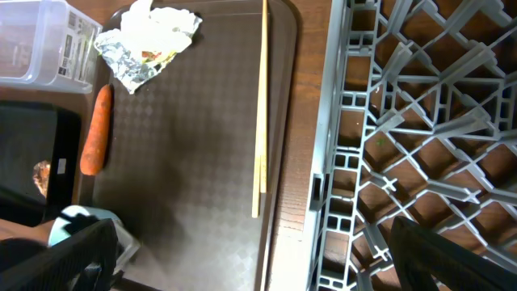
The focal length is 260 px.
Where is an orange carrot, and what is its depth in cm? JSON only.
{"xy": [94, 152], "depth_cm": 37.2}
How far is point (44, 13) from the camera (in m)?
0.32
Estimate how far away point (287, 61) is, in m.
0.32
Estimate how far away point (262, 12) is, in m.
0.32
